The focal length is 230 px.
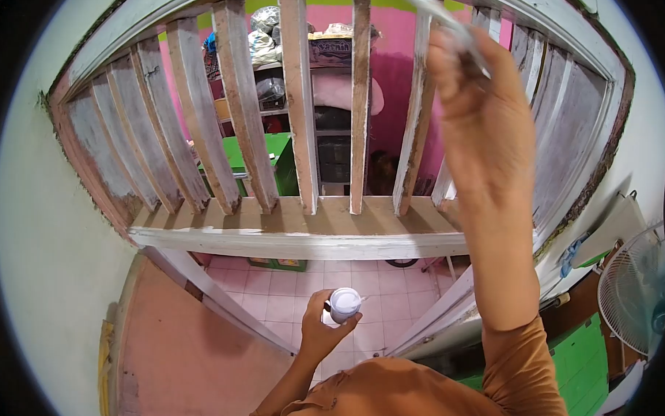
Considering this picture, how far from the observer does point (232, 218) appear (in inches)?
13.15

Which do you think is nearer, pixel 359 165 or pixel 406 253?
pixel 359 165

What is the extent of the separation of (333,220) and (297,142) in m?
0.126

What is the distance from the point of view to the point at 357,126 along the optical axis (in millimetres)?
230

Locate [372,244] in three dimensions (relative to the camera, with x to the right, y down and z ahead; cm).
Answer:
(5.4, 5.0, 30.0)

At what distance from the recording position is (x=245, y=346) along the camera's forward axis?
784 millimetres

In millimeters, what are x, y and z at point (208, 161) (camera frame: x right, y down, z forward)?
(-164, -62, 260)

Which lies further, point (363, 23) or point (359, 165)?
point (359, 165)

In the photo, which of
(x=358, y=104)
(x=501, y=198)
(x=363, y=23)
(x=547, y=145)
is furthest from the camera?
(x=547, y=145)

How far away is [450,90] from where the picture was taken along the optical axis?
129mm

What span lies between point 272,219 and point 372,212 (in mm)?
148

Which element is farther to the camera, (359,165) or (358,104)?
(359,165)

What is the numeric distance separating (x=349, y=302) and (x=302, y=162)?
0.887 feet

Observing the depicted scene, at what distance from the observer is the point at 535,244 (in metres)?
0.293

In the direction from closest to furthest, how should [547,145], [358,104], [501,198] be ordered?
1. [501,198]
2. [358,104]
3. [547,145]

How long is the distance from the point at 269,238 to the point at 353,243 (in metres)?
0.117

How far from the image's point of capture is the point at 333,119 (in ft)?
4.409

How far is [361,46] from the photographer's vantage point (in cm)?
16.6

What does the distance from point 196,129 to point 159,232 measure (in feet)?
0.741

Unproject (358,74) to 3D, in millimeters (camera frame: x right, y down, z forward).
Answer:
(24, -128, 187)

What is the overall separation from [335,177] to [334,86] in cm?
71.3

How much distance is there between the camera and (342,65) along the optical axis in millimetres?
1185

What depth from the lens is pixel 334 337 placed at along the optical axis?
0.355 metres
